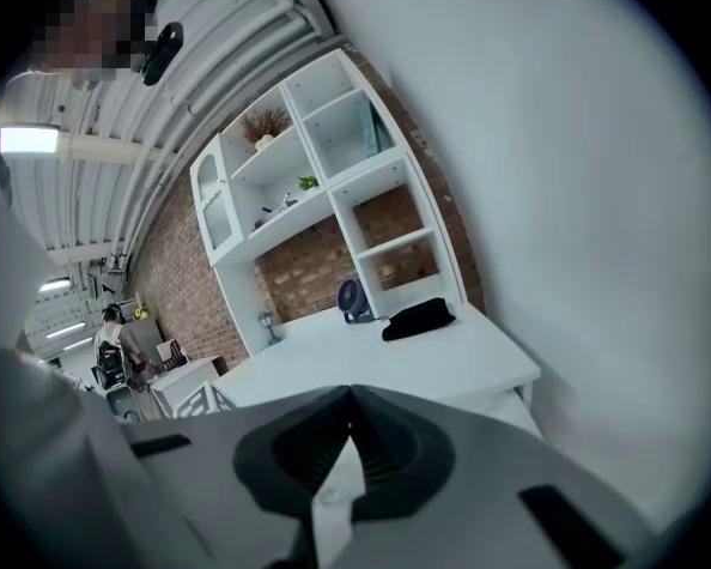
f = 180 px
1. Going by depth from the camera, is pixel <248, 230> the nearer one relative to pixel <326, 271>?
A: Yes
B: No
A
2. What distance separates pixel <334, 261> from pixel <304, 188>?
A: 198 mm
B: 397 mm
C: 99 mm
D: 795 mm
B
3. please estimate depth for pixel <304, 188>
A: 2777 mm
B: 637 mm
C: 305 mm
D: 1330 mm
B
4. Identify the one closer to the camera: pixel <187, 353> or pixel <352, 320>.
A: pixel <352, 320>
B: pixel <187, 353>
A
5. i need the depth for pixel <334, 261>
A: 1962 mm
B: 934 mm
B
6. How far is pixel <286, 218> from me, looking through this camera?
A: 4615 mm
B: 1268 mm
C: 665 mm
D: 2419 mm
C
